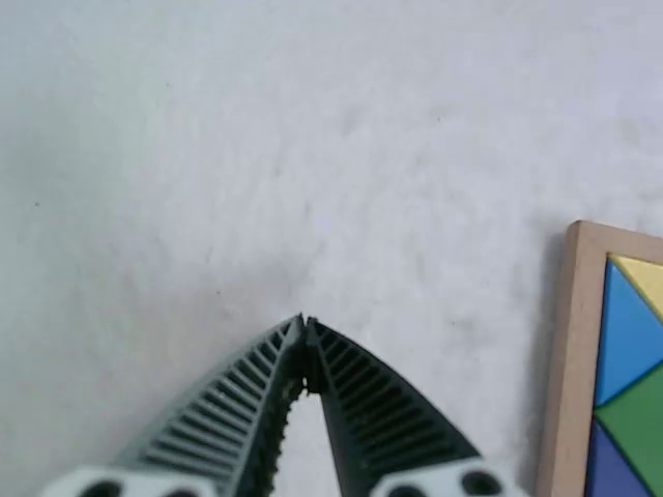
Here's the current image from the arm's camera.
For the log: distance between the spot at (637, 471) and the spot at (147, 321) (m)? 0.156
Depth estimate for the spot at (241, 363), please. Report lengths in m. 0.107
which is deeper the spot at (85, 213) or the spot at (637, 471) spot at (85, 213)
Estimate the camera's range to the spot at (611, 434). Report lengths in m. 0.139
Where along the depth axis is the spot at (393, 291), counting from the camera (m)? 0.157
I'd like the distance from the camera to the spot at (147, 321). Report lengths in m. 0.153
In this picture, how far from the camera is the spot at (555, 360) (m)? 0.151
